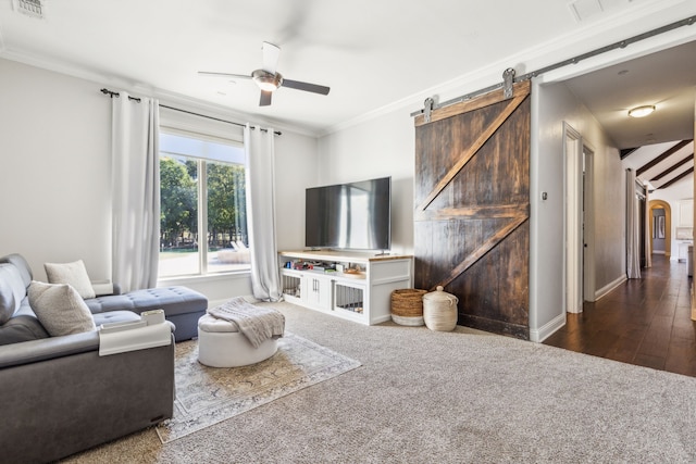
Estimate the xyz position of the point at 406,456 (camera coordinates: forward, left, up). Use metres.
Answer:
(1.50, -0.27, -1.05)

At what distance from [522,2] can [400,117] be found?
6.68 feet

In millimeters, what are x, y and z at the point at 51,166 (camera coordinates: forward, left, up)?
(3318, 3041, 670)

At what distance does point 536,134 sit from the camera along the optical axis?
120 inches

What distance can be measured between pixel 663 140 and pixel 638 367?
539cm

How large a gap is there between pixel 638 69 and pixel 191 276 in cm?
550

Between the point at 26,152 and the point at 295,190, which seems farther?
the point at 295,190

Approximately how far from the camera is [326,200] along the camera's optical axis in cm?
482

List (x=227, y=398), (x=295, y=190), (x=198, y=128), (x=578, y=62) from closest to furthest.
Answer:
1. (x=227, y=398)
2. (x=578, y=62)
3. (x=198, y=128)
4. (x=295, y=190)

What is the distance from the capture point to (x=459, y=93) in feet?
11.9

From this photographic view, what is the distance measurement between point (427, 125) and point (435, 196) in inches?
34.4

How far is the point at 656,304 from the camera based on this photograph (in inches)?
172

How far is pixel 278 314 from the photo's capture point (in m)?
2.73

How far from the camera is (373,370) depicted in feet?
8.07

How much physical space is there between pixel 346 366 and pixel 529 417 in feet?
4.07

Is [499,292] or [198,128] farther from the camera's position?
[198,128]

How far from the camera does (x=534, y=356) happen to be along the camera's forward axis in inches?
105

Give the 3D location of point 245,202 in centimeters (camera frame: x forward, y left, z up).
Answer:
(480, 153, 44)

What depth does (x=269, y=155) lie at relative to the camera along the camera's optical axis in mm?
4891

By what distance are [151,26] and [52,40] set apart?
1.04m

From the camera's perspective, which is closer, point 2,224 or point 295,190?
point 2,224

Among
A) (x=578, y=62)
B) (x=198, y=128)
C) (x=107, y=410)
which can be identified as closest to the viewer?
(x=107, y=410)

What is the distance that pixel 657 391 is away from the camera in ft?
6.82
